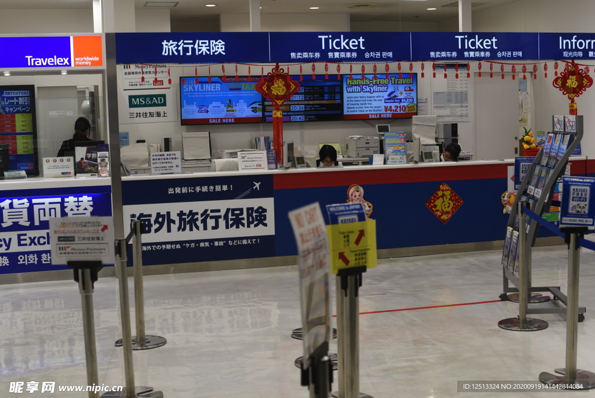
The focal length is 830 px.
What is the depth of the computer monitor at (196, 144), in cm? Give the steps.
Edge pixels: (182, 145), (210, 145)
Physical size ≈ 34.9 cm
Size in pixels = 210 - 182 = 28 px
Depth = focal length * physical size / size in pixels = 830 * 34.9 / 28 = 1034.5 cm
